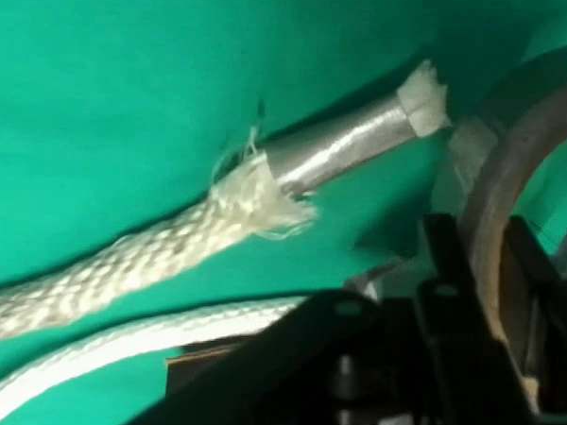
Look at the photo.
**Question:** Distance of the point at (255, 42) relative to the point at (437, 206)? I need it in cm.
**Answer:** 7 cm

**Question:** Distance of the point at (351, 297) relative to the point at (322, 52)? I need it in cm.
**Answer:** 10 cm

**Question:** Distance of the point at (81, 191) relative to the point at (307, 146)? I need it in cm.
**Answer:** 8 cm

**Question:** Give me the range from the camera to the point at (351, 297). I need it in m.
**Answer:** 0.12 m

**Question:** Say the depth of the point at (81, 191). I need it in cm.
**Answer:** 24 cm

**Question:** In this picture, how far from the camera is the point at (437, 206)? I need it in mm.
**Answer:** 181 mm

